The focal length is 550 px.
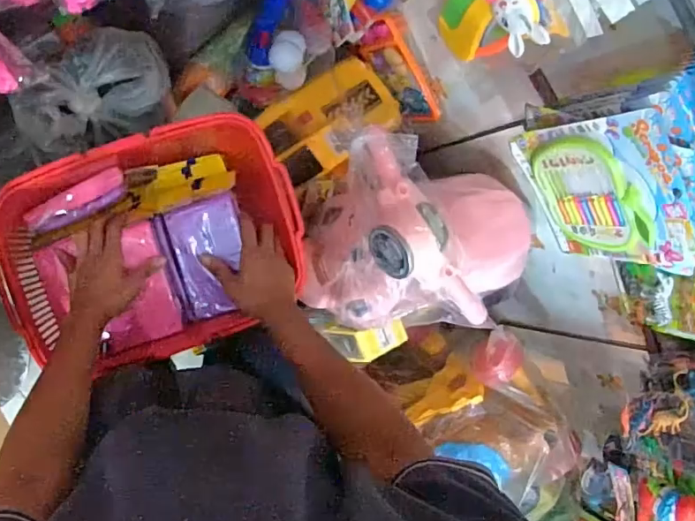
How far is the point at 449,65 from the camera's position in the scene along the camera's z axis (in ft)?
3.99

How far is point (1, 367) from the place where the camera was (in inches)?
49.92

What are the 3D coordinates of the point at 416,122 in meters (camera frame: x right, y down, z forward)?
(0.187, -0.348, 1.351)

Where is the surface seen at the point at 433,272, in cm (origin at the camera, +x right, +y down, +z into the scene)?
(13.5, 1.7, 84.1)

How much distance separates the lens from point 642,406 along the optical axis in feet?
3.08

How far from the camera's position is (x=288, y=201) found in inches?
29.86

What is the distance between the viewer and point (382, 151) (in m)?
0.86

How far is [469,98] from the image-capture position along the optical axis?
1.24m

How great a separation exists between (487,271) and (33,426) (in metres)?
0.88

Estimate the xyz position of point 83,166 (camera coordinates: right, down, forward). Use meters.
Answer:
(-0.344, -0.134, 0.658)

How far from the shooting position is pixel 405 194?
846 mm

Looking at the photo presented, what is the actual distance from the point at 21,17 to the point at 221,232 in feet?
2.72

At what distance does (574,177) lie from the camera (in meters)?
0.73

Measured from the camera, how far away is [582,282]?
4.302 feet

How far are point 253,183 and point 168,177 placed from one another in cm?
17.1
